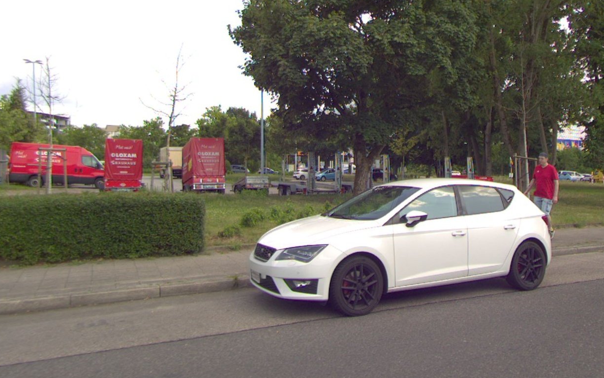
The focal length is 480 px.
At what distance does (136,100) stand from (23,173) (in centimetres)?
2206

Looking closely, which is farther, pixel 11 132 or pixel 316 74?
pixel 11 132

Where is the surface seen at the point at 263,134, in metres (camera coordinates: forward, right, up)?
(43.99, -3.40, 4.74)

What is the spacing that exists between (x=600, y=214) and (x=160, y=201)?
12770 mm

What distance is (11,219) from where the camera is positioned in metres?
7.60

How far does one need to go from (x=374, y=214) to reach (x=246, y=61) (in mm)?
16171

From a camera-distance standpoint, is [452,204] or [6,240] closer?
[452,204]

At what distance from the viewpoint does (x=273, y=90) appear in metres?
19.0

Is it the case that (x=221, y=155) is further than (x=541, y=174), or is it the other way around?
(x=221, y=155)

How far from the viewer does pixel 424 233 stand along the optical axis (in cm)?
561

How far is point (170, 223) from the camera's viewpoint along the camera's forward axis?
27.5 feet

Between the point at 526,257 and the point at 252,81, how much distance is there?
47.0 ft

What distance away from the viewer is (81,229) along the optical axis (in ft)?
26.2

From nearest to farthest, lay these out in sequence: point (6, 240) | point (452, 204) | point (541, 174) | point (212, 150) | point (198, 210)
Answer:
point (452, 204), point (6, 240), point (198, 210), point (541, 174), point (212, 150)

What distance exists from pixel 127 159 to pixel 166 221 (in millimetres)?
12693

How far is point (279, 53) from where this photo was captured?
16.0 m

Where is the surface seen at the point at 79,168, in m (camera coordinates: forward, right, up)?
(31.11, -13.74, 1.26)

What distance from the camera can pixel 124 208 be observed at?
8141 millimetres

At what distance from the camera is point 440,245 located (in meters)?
5.71

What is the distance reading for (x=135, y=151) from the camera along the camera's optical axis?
20.1 meters

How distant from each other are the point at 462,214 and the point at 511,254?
0.89 metres

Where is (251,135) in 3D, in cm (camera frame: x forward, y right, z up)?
(4429, -452, 468)

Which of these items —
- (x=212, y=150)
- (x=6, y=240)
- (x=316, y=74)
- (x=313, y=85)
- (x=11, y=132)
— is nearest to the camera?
(x=6, y=240)
